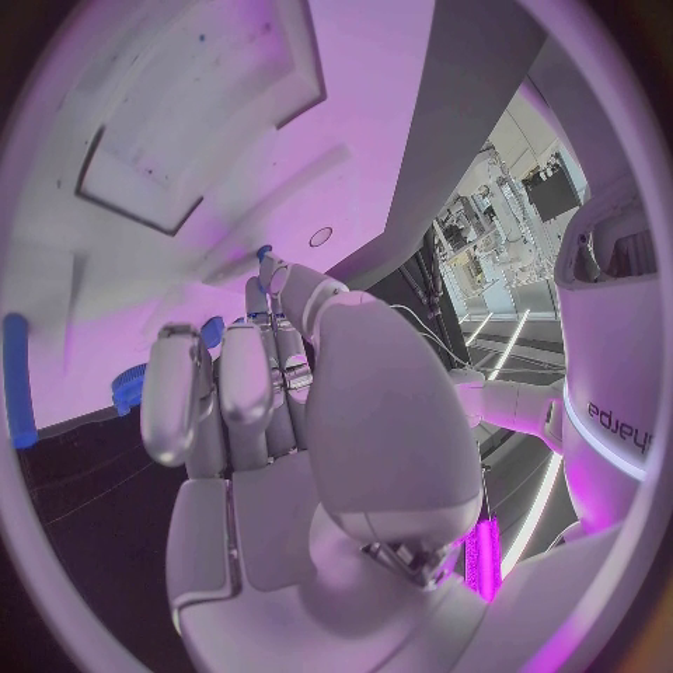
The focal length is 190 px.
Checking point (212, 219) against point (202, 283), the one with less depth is point (212, 219).
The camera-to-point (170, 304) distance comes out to 0.101 metres.
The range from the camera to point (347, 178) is 0.107 metres.
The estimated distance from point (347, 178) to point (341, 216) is 0.038 metres.
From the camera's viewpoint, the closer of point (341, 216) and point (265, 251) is point (265, 251).
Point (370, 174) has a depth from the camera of 0.115 metres.
